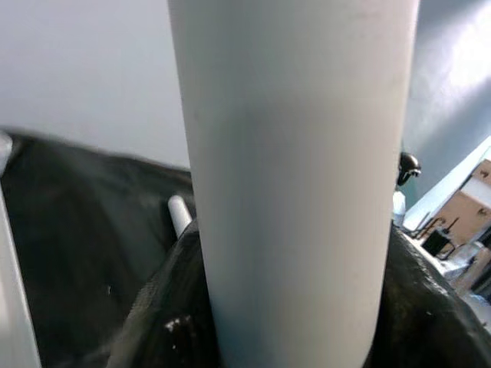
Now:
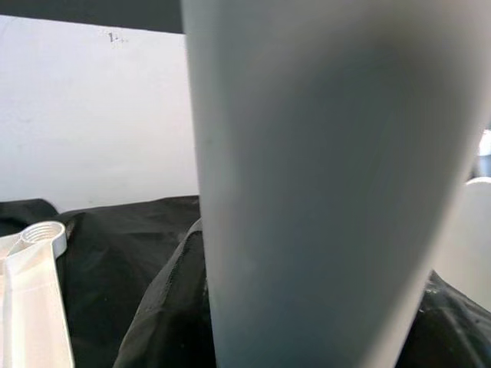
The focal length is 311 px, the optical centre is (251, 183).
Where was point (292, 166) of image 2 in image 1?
out of view
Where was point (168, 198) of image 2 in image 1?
[130, 155]
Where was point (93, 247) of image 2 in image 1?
[46, 178]
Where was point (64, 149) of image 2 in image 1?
[37, 54]
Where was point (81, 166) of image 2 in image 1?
[49, 83]
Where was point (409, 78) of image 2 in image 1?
out of view
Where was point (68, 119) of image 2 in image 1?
[56, 22]
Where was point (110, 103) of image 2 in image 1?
[112, 26]
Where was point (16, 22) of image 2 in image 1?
out of view
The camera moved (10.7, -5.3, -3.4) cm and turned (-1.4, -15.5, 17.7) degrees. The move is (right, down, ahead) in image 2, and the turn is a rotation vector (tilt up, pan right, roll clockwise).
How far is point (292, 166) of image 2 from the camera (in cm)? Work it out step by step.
Match in image 1: out of view, so can't triangulate
Estimated depth ≈ 5.2 cm
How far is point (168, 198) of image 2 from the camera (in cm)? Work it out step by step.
Match in image 1: (130, 155)
Lens distortion: small
Corrected for the turn = (130, 155) rotated by (1.4, 15.5, -17.7) degrees = (215, 173)
Shift in x = 215 - 168 = 47 px
Pixels from centre = 215 - 251 = -36 px
Depth = (focal length · move right - pixels from centre · move ahead) / shift = (311 · 10.7 - (-36) · (-3.4)) / 47 = (3327.7 - 122.4) / 47 = 3205.3 / 47 = 68.2 cm
